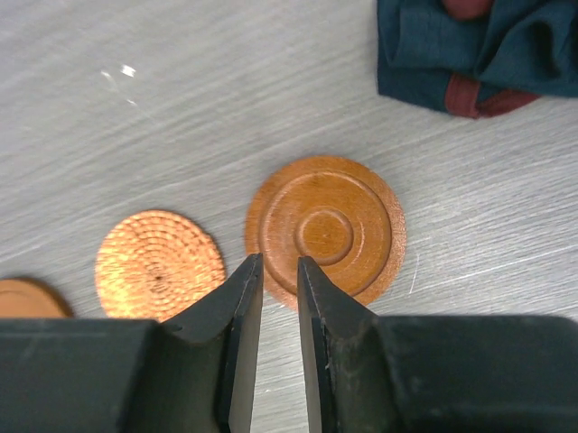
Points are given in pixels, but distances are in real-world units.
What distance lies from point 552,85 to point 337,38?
130 mm

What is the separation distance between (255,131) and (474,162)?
0.15m

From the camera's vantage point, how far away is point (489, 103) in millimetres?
222

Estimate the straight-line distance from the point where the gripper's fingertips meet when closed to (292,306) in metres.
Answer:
0.11

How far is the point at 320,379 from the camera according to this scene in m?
0.07

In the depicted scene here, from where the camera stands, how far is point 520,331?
33mm

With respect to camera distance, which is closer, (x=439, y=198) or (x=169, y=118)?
(x=439, y=198)

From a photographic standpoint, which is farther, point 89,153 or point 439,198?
point 89,153

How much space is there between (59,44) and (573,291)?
0.41m

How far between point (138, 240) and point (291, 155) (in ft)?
0.43

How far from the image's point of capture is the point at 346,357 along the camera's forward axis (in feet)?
0.16

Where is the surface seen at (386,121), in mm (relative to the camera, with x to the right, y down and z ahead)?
(69, -67, 238)

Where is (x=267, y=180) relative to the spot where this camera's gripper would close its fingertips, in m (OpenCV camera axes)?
(-0.009, -0.045, 0.092)

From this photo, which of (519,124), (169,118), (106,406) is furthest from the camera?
(169,118)

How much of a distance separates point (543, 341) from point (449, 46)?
0.662 feet

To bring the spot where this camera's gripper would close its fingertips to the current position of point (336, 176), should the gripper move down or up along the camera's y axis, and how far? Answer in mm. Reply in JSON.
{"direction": "up", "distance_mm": 47}

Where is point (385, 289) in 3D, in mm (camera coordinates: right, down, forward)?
(67, 45, 235)

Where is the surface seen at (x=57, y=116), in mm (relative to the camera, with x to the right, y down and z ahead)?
(-181, -83, 280)

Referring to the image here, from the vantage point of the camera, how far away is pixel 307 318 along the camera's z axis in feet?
0.32

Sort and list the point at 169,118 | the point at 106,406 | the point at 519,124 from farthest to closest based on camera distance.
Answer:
the point at 169,118, the point at 519,124, the point at 106,406

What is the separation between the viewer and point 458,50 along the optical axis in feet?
0.62

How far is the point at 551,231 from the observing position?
8.88 inches

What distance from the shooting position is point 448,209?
23.6 cm

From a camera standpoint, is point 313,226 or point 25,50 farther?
point 25,50

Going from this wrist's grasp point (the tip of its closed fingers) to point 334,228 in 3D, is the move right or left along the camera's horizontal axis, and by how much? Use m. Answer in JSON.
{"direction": "right", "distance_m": 0.036}

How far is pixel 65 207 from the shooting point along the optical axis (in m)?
0.28

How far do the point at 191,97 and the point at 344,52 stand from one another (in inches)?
4.47
